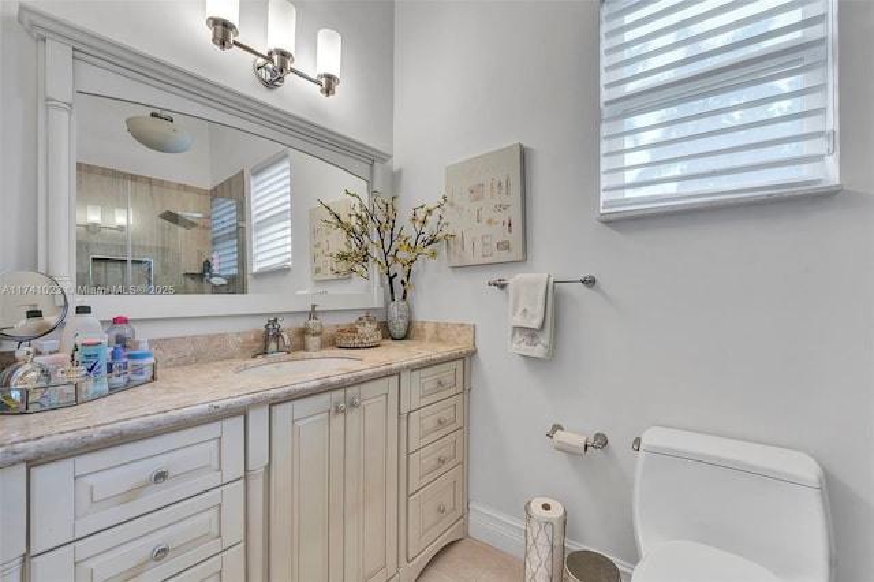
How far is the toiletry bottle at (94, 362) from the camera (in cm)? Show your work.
Edges: (90, 334), (95, 397)
Real span ≈ 15.7 cm
Apparent span = sqrt((95 - 90)^2 + (397 - 334)^2) = 63 px
Focal length ≈ 360 px
Depth = focal length * real span / apparent span = 360 * 15.7 / 63 = 89.7 cm
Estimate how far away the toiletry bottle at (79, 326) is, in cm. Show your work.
Edges: (59, 350), (103, 328)
Real span ≈ 13.3 cm
Apparent span = sqrt((103 - 59)^2 + (350 - 328)^2) = 49 px
Depth = focal length * real span / apparent span = 360 * 13.3 / 49 = 97.7 cm
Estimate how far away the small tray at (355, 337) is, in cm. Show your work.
Edges: (334, 338), (382, 339)
Real span ≈ 22.3 cm
Apparent span = sqrt((382 - 334)^2 + (339 - 338)^2) = 48 px
Depth = focal length * real span / apparent span = 360 * 22.3 / 48 = 167.2 cm
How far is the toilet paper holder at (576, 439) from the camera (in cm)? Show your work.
Edges: (546, 434), (606, 446)
Real span ≈ 23.3 cm
Apparent span = sqrt((606 - 546)^2 + (446 - 434)^2) = 61 px
Depth = focal length * real span / apparent span = 360 * 23.3 / 61 = 137.5 cm
